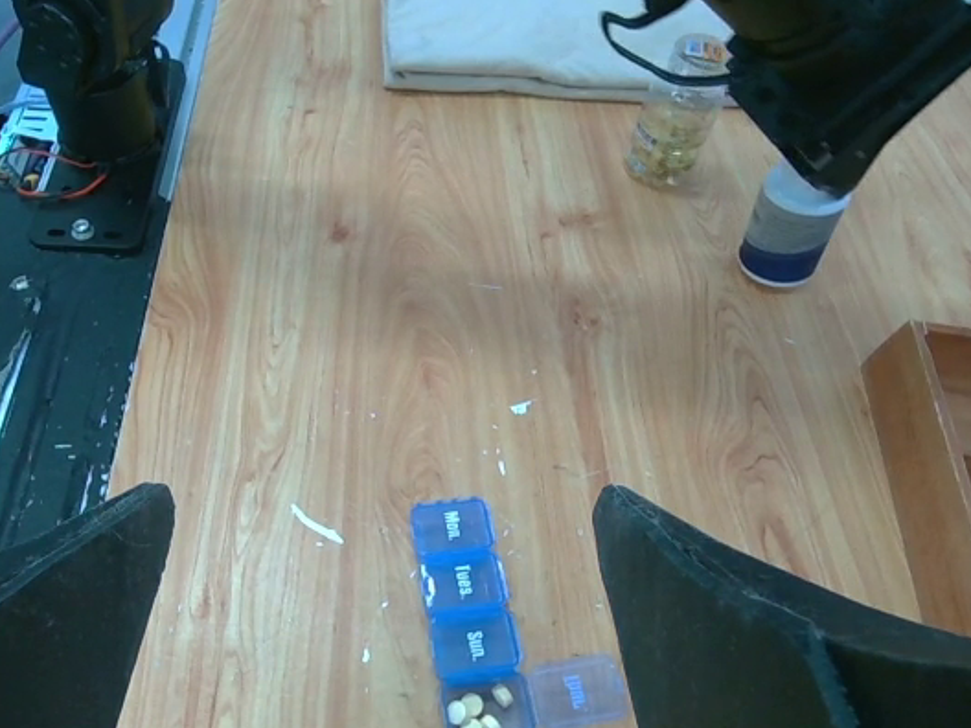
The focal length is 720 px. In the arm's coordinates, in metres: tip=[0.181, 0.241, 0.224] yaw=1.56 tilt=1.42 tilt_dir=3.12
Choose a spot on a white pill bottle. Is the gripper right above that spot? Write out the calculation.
White pill bottle: pixel (795, 217)
Spot straight below the gripper: (349, 694)
Gap right in the image ≈ 0.255 m
Gap up in the image ≈ 0.268 m
Image right, in the arm's axes = (cos(yaw), sin(yaw)) = (cos(1.56), sin(1.56)) = (0.011, 1.000)
Image up, in the arm's axes = (-sin(yaw), cos(yaw)) = (-1.000, 0.011)
Move = gap right × image right + gap up × image up = 0.255 × (0.011, 1.000) + 0.268 × (-1.000, 0.011) = (-0.265, 0.258) m
Target = tip + move = (0.181, 0.241) + (-0.265, 0.258) = (-0.084, 0.499) m
Length of the move = √((-0.265)² + 0.258²) = 0.370 m
Lined up (within 0.02 m)? 0.370 ≥ 0.02, so no
